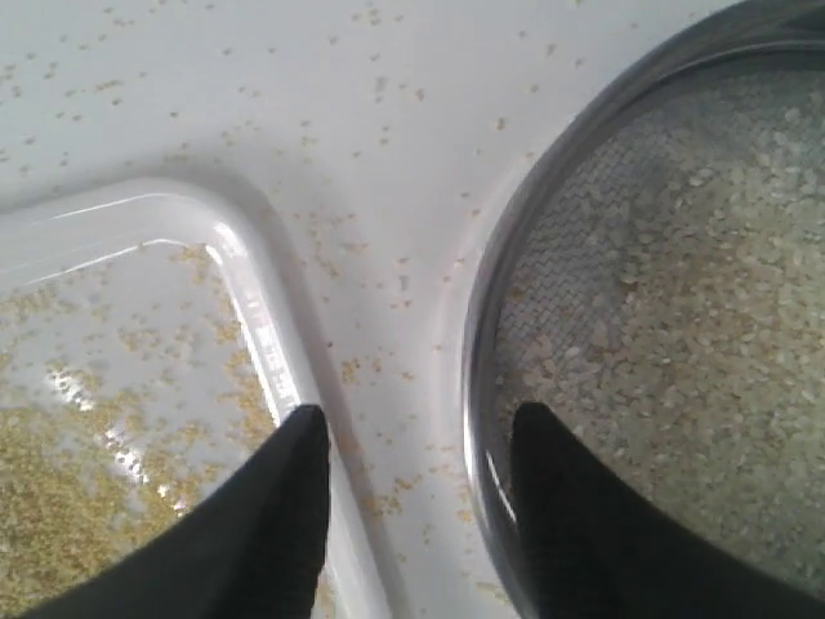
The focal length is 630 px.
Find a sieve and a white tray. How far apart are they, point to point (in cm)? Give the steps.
Sieve: at (646, 293), depth ≈ 19.5 cm
White tray: at (135, 312), depth ≈ 19.3 cm
Offset in the image plane ≈ 15.5 cm
Depth offset = 19.5 - 19.3 = 0.2 cm
Distance = sqrt(offset in the image plane^2 + depth offset^2) = sqrt(15.5^2 + 0.2^2) = 15.5 cm
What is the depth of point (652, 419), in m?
0.198
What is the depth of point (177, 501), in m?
0.199
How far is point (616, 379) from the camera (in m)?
0.196
